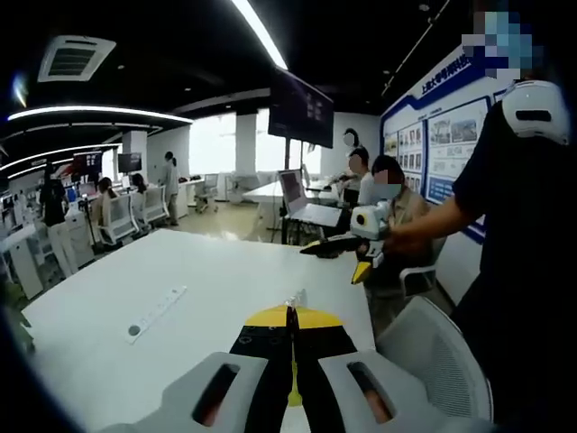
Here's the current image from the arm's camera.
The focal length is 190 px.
Between the point at (255,334) and the point at (183,155), the more distant from the lens is the point at (183,155).
Between the point at (403,167) and the point at (213,207), the more distant from the lens is the point at (213,207).
Between the point at (306,202) and the point at (187,155), the more distant from the lens is the point at (187,155).
